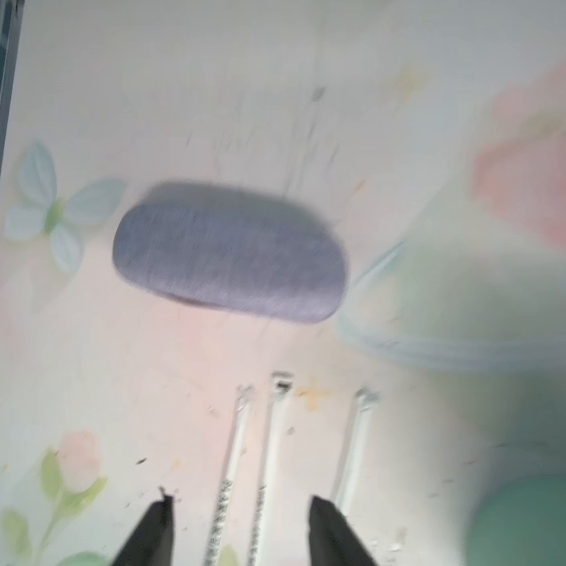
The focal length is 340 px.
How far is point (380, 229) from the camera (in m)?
0.236
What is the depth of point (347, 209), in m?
0.241
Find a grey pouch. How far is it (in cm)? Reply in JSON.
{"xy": [226, 252], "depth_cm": 21.7}
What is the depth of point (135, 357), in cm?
26.3
